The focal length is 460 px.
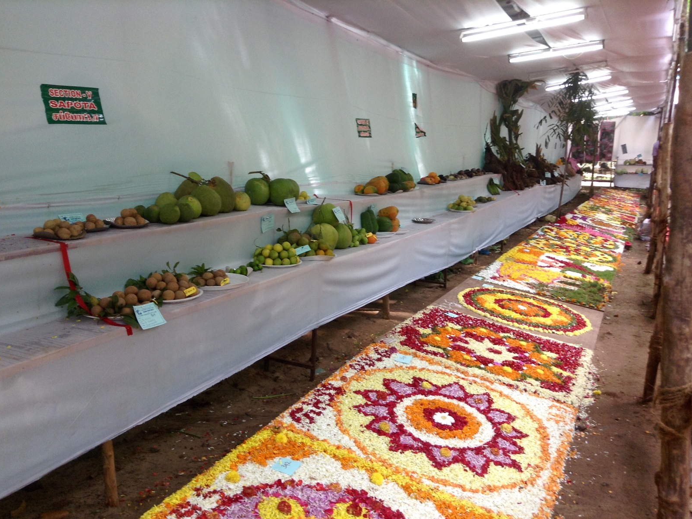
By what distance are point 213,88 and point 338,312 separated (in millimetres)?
1967

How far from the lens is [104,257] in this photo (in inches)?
94.7

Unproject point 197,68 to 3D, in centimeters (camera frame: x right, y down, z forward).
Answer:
(-105, -135, 325)

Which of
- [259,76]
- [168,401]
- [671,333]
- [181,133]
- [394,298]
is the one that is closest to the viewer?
[671,333]

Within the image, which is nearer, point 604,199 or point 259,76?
point 259,76

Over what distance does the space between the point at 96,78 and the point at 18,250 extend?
117 cm

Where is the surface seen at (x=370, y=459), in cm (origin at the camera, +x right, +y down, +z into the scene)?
(13, 107, 244)

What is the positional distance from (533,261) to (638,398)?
386 cm

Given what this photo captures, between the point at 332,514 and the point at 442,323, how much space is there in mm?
2605

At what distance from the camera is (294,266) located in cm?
334

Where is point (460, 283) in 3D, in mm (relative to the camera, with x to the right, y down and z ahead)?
(1465, 311, 5852)

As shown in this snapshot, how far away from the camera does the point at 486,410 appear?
2.95 m

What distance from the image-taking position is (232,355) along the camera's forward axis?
274 cm

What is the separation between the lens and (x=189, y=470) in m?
2.37

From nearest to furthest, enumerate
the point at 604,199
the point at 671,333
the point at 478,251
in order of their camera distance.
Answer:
1. the point at 671,333
2. the point at 478,251
3. the point at 604,199

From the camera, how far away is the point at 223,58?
136 inches

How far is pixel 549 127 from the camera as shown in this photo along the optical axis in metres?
13.3

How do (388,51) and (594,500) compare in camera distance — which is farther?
(388,51)

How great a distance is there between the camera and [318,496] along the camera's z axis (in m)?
2.15

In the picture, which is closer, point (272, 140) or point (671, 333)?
point (671, 333)

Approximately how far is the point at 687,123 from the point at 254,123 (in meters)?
2.93

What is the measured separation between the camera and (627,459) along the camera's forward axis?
8.56 ft

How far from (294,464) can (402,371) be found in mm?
1271
